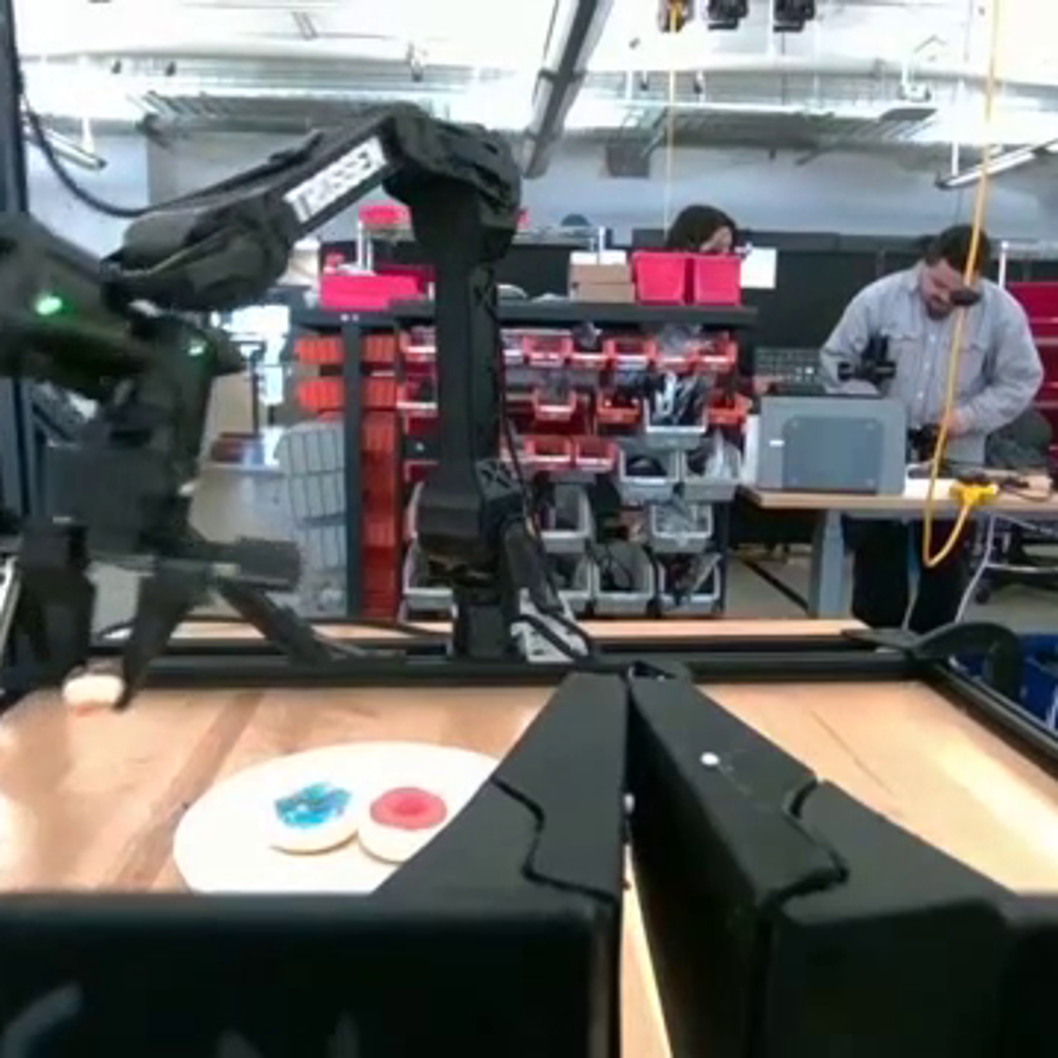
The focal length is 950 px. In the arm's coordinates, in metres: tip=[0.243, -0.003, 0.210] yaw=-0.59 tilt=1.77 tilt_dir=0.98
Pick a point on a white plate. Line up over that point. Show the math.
White plate: pixel (224, 853)
Going straight down, the gripper lands: below the image
Error right in the image ≈ -0.167 m
Error up in the image ≈ 0.357 m
Image right, in the arm's axes = (cos(yaw), sin(yaw)) = (cos(-0.59), sin(-0.59)) = (0.831, -0.556)
Image up, in the arm's axes = (-sin(yaw), cos(yaw)) = (0.556, 0.831)
Move = error right × image right + error up × image up = -0.167 × (0.831, -0.556) + 0.357 × (0.556, 0.831) = (0.060, 0.390) m
Goal = tip + move = (0.243, -0.003) + (0.060, 0.390) = (0.303, 0.387) m
Length of the move = √(0.060² + 0.390²) = 0.395 m
Lined up before the move (within 0.02 m)? 0.395 ≥ 0.02, so no
